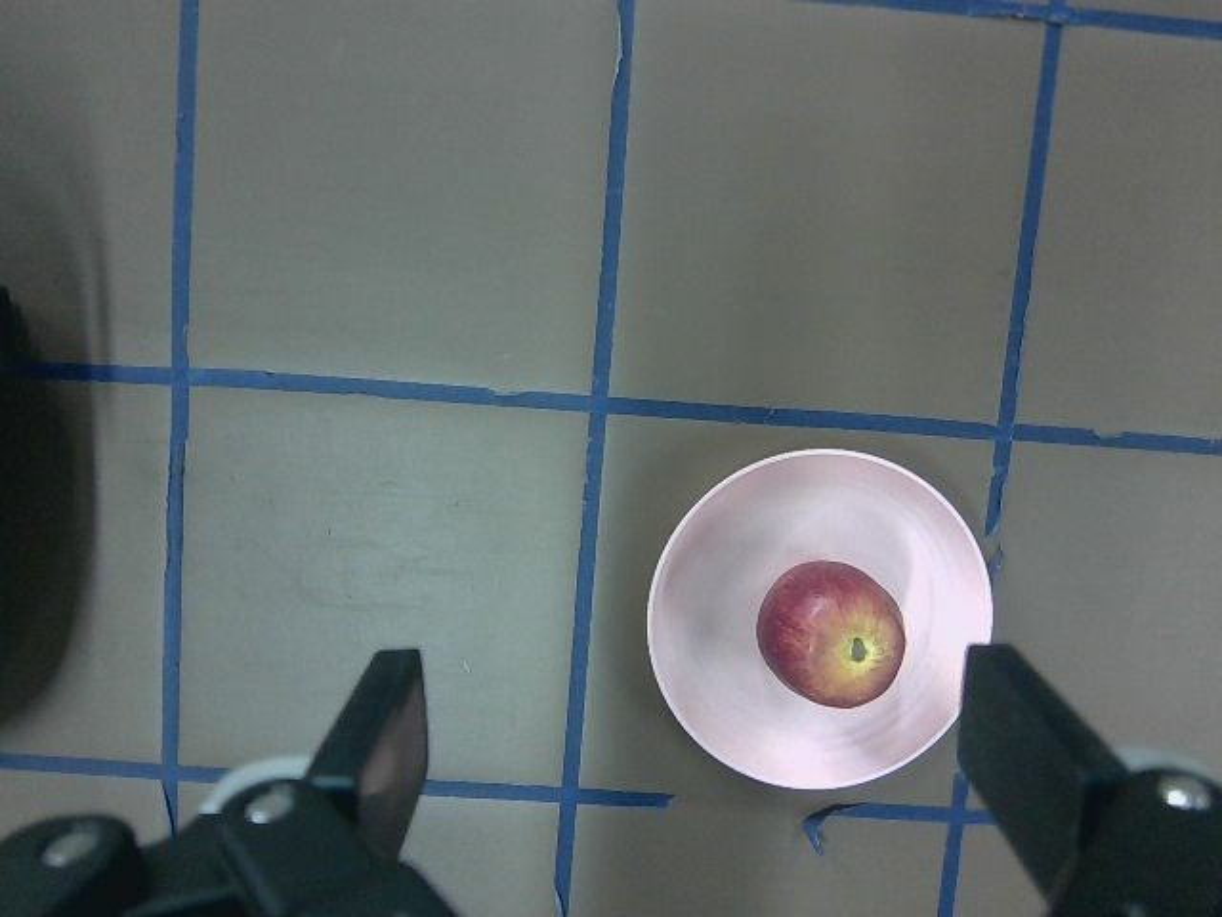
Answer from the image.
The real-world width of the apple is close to 76 mm.
